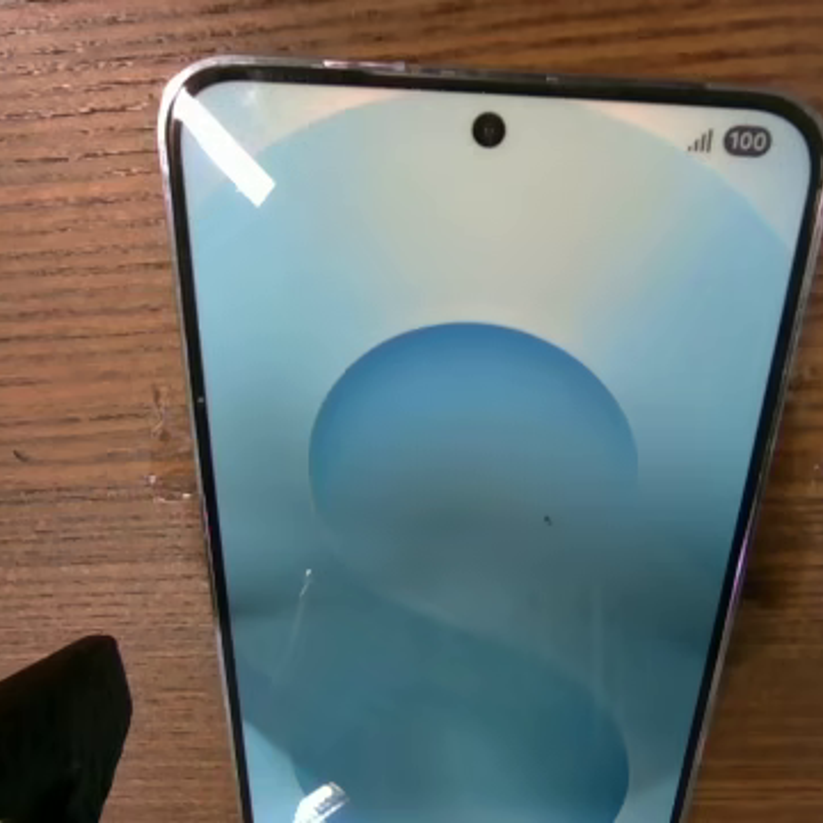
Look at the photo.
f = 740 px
### the move, not forward, that aims the claw at the phone at (x=499, y=252) in cm? No need to be exact.
right: 0 centimetres / up: 5 centimetres

